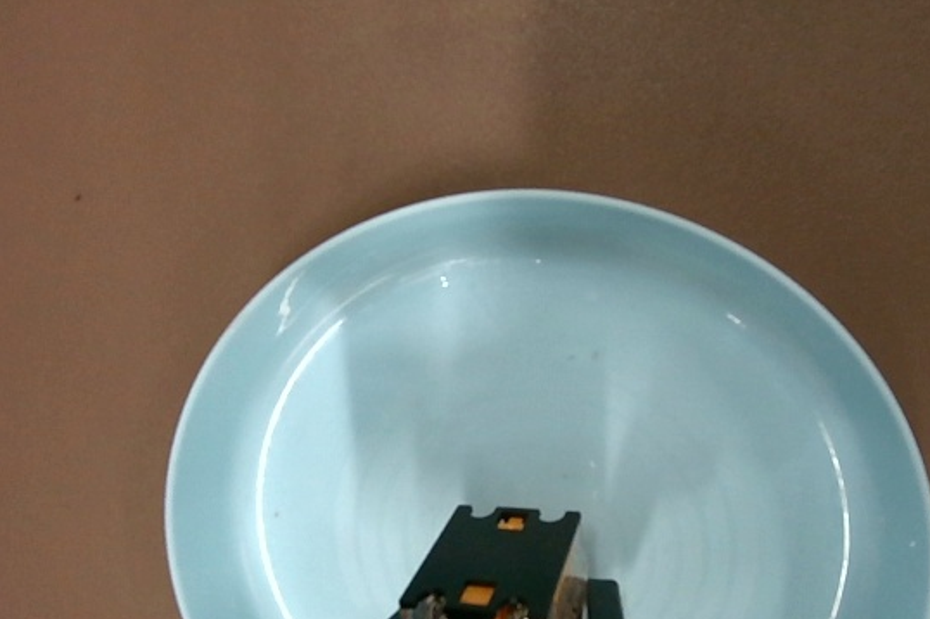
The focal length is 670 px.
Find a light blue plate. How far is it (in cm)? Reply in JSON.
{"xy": [547, 350], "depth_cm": 15.8}
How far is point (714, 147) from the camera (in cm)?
15.0
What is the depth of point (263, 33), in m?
0.15
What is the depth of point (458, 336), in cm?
15.9
